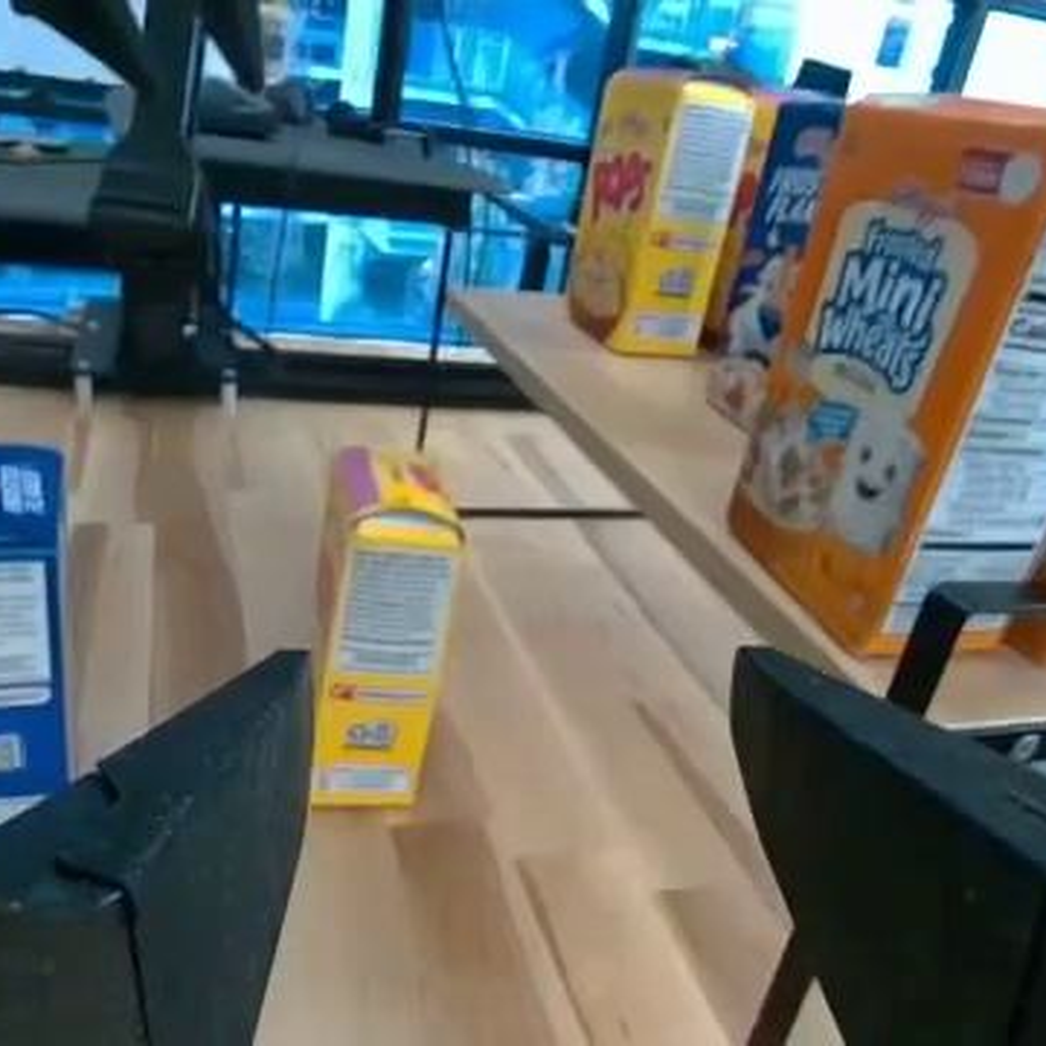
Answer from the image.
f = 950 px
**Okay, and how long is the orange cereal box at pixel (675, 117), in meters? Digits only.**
0.122

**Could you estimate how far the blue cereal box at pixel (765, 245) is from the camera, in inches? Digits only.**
14.4

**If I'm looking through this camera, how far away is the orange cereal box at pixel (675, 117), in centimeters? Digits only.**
41.0

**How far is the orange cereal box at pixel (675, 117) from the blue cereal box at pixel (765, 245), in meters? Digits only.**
0.086

